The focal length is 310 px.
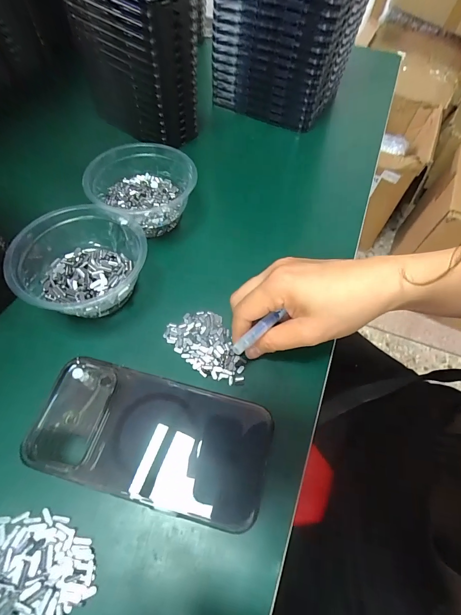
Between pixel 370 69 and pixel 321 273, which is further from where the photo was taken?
pixel 370 69

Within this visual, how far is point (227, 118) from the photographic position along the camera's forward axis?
491 mm

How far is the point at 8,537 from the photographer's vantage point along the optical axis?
202 mm

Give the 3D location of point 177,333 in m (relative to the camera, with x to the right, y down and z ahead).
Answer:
(-0.048, 0.023, 0.283)

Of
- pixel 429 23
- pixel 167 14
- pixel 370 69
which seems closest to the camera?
pixel 167 14

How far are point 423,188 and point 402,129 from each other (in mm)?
267

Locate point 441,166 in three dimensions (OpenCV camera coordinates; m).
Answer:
(0.835, -0.557, 1.237)

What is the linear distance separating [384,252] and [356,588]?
4.460ft

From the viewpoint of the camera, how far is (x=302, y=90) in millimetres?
429

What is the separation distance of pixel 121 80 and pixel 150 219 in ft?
0.665

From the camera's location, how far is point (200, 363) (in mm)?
269

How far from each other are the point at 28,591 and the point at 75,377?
0.125 m

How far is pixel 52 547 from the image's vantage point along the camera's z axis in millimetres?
199

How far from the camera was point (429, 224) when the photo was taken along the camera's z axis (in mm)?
1165

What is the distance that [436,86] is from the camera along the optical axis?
4.074ft

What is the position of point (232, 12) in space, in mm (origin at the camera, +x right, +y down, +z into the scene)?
(2, -377, 400)

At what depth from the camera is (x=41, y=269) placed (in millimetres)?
290

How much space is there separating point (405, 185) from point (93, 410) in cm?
125.8

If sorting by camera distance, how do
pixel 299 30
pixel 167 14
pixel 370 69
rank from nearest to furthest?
pixel 167 14 < pixel 299 30 < pixel 370 69

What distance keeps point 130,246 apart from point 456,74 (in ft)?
5.198

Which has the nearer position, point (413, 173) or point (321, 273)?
point (321, 273)

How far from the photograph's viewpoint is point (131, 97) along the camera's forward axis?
15.53 inches

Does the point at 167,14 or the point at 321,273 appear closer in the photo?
the point at 321,273
